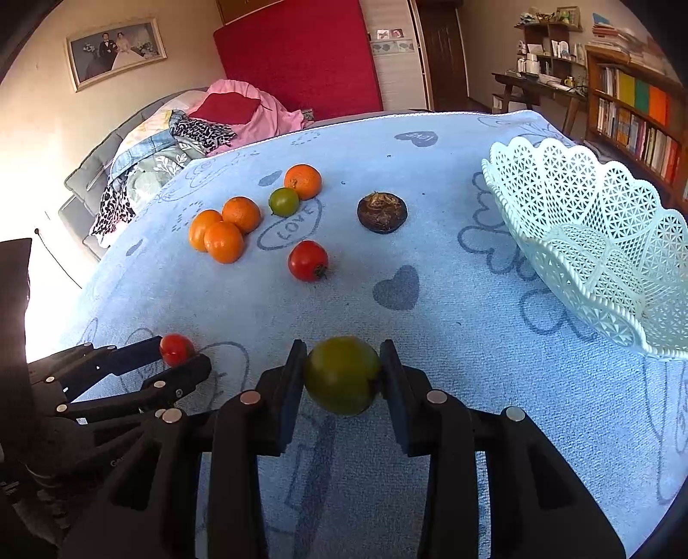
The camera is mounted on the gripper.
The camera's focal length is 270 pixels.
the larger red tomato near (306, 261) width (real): 2.8 cm
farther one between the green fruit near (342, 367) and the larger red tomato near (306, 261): the larger red tomato
